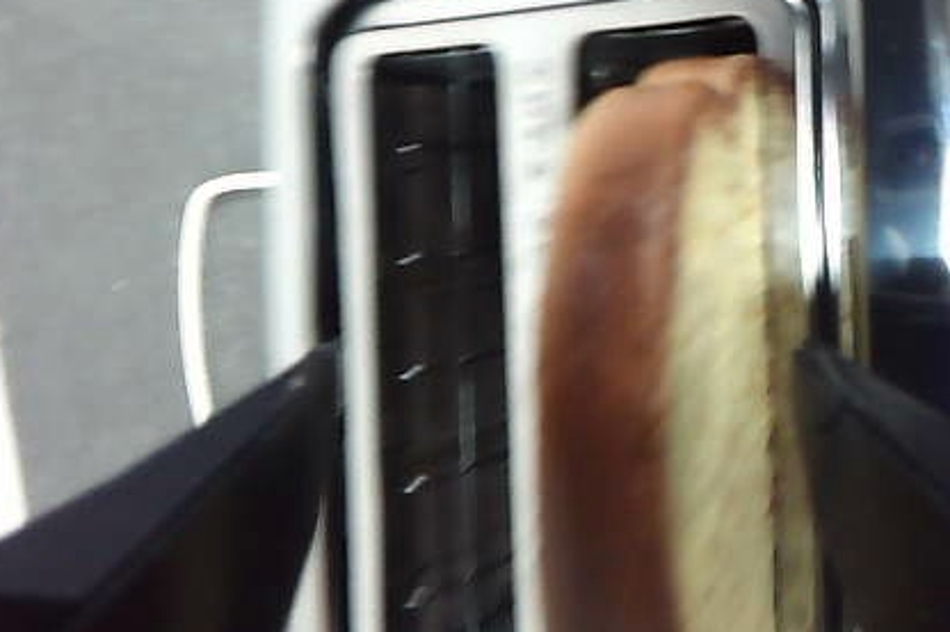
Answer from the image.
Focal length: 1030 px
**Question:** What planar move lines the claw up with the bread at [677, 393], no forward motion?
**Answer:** 1.6 cm right; 1.2 cm down

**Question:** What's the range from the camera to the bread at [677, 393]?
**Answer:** 15.1 cm

